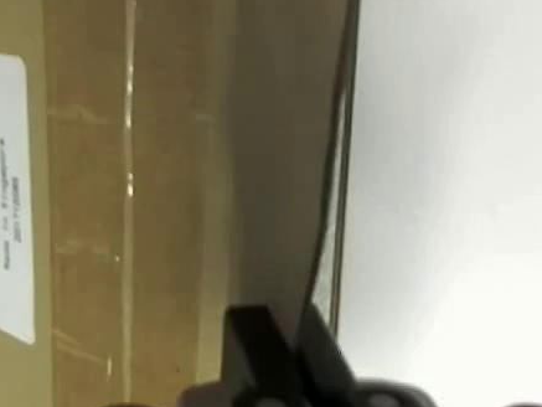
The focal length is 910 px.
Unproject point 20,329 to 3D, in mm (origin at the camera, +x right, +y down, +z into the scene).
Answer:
(-61, 31, 214)

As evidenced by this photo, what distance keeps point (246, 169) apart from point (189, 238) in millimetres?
19

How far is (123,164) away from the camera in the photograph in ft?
0.60

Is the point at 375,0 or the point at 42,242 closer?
the point at 42,242

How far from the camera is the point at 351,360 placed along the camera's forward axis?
13.26 inches

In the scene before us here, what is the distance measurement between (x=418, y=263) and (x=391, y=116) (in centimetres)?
5.2

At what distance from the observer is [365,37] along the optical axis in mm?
298

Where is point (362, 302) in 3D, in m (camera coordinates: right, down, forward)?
(0.031, 0.035, 0.329)

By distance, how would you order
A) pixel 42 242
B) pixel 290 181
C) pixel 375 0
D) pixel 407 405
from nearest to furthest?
pixel 407 405
pixel 290 181
pixel 42 242
pixel 375 0

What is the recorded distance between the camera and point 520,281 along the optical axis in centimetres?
32.0

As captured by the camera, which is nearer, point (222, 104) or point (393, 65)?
point (222, 104)

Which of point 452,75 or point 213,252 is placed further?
point 452,75

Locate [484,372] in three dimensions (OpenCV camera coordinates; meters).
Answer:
(0.073, 0.060, 0.334)

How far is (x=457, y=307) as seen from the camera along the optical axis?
326 millimetres

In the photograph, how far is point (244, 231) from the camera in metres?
0.17

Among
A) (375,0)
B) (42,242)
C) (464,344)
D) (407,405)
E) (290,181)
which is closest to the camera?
(407,405)

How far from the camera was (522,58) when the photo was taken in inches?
11.64

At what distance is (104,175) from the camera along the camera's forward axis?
188 mm

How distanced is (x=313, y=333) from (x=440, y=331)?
182 mm

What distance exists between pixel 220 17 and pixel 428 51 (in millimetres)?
145

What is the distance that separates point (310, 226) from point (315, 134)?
16mm

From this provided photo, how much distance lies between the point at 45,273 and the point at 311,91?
3.18 inches

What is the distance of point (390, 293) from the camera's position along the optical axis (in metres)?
0.33
